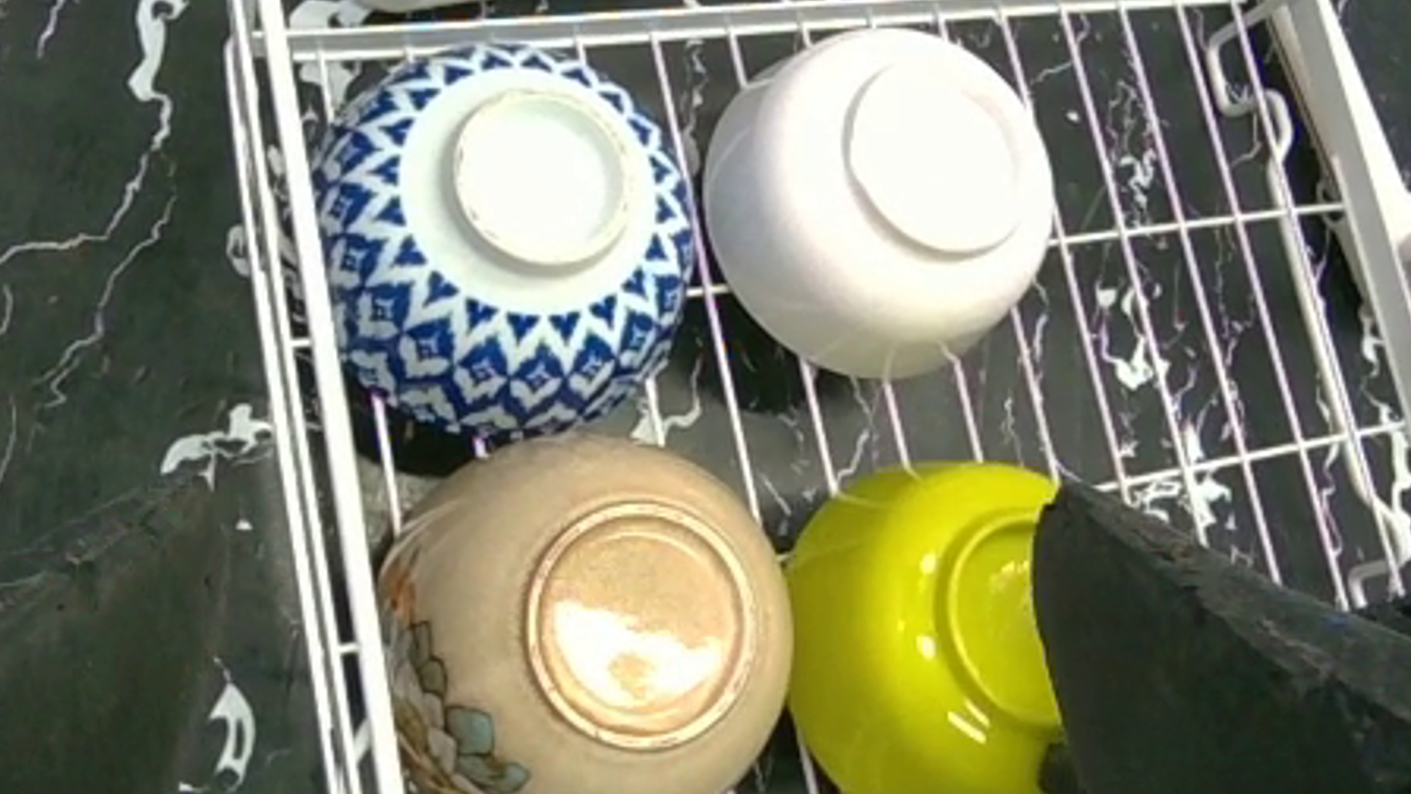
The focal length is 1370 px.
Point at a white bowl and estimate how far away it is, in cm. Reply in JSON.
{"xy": [880, 168], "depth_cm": 38.4}
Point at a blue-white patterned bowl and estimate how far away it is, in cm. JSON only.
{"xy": [508, 237], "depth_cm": 34.3}
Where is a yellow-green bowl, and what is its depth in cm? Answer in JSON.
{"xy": [924, 710], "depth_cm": 35.2}
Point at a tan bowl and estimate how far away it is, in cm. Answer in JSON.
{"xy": [584, 571], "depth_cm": 32.2}
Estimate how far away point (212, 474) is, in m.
0.402
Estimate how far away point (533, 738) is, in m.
0.314
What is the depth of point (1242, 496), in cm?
51.6
